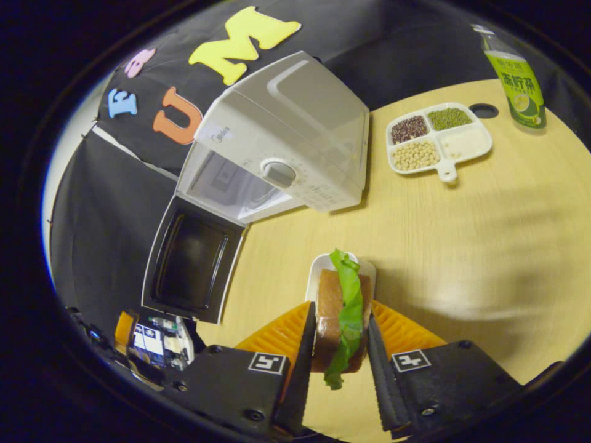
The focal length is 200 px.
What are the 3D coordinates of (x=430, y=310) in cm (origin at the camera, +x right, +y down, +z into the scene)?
(13.8, 10.8, 15.2)

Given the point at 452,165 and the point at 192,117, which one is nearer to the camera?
the point at 452,165

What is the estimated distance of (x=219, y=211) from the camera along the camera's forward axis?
53.6 centimetres

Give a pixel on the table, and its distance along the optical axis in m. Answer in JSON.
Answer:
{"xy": [488, 246], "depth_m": 0.130}

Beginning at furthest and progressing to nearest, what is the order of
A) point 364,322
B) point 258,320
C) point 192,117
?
point 192,117, point 258,320, point 364,322

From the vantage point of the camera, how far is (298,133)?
0.685ft

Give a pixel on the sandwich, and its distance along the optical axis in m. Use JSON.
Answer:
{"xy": [341, 313], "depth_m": 0.105}

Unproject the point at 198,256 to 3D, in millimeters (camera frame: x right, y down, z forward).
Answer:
(-279, 107, 505)

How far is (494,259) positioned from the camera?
4.71 inches

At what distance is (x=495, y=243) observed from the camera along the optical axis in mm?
124

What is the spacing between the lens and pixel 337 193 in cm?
26.6

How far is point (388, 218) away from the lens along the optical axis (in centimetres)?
25.5

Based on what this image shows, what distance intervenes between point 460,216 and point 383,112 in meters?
0.35

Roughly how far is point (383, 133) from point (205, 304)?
26.29 inches

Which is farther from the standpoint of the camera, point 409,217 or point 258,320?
point 258,320

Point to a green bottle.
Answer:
(515,77)

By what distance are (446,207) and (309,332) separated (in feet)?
0.73

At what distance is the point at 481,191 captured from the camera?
15.7cm

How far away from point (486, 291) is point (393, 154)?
0.876 ft

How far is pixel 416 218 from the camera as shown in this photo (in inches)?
8.69
